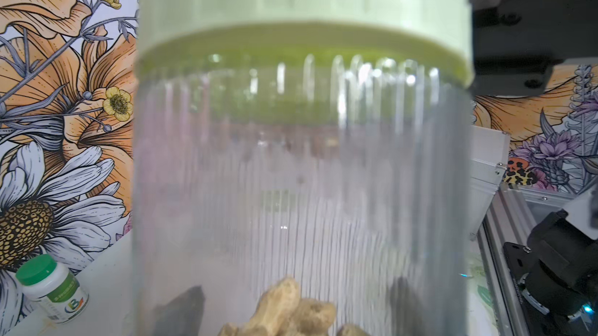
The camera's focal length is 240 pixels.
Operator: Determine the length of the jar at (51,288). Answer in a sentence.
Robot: The estimate for the length of the jar at (51,288) is 109 mm.
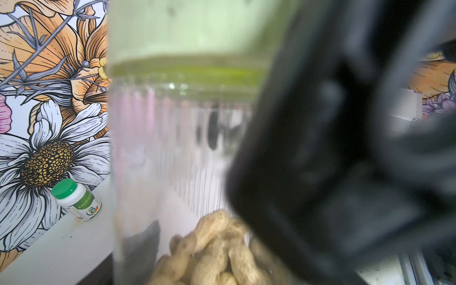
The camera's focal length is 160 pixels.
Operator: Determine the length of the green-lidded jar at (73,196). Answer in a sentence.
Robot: The estimate for the length of the green-lidded jar at (73,196) is 107 mm.
